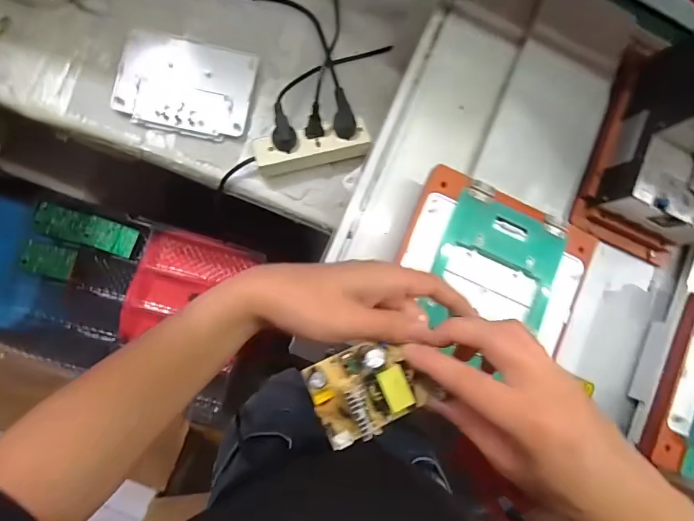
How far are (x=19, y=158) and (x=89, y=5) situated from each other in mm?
376

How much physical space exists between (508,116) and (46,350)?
3.425 feet

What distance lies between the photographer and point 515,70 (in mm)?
498

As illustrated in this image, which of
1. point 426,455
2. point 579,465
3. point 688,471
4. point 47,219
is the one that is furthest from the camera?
point 47,219

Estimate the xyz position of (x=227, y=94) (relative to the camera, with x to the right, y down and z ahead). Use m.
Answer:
(-0.178, -0.247, 0.611)

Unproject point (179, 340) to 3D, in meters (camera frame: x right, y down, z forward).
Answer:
(-0.112, 0.054, 0.274)

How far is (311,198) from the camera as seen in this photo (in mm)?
629

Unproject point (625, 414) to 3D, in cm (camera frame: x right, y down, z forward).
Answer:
(34.5, 19.1, 50.8)

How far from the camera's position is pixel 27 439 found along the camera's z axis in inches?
10.35

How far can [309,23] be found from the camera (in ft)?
2.083

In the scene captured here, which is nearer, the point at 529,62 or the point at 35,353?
the point at 529,62

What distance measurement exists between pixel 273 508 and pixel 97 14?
70.0 cm

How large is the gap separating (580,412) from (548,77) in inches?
16.35

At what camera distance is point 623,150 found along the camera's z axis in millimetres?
481

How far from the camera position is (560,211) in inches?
19.10

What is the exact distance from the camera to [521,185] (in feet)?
1.596

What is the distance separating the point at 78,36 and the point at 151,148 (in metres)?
0.191

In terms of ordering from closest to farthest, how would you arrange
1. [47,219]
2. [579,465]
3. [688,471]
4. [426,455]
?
[579,465]
[688,471]
[426,455]
[47,219]

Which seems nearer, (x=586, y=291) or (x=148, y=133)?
(x=586, y=291)

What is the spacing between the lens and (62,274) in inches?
34.08

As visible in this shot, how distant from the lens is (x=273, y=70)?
635 millimetres

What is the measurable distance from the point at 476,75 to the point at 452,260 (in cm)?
23.8
